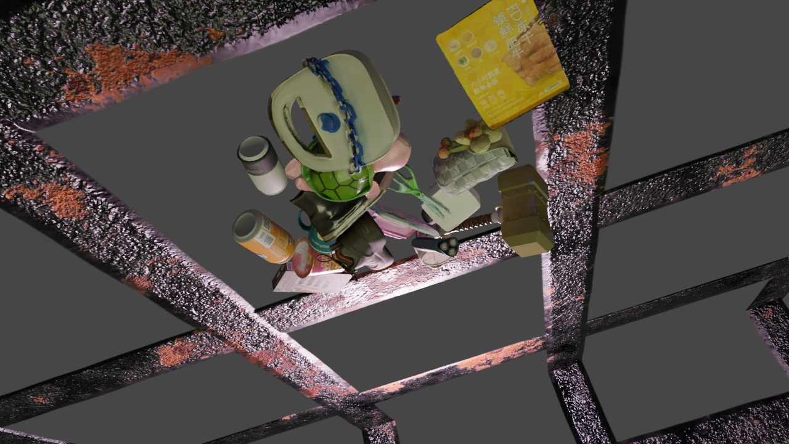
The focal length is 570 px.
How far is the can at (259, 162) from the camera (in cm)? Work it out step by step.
Edges: (247, 138), (279, 193)
Physical span: about 12.1 cm
Span in pixels = sqrt((279 - 247)^2 + (193 - 138)^2) = 64 px
Depth = focal length * physical span / span in pixels = 570 * 12.1 / 64 = 107.8 cm
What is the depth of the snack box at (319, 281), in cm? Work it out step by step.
Edges: (274, 276), (350, 279)
Physical span: about 19.8 cm
Span in pixels = sqrt((350 - 274)^2 + (279 - 276)^2) = 76 px
Depth = focal length * physical span / span in pixels = 570 * 19.8 / 76 = 148.5 cm
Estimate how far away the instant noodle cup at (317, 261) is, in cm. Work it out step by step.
Edges: (296, 240), (341, 272)
Physical span: about 13.1 cm
Span in pixels = sqrt((341 - 296)^2 + (272 - 240)^2) = 55 px
Depth = focal length * physical span / span in pixels = 570 * 13.1 / 55 = 135.8 cm
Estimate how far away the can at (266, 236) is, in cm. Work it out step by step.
Edges: (235, 219), (292, 254)
Physical span: about 14.6 cm
Span in pixels = sqrt((292 - 235)^2 + (254 - 219)^2) = 67 px
Depth = focal length * physical span / span in pixels = 570 * 14.6 / 67 = 124.2 cm
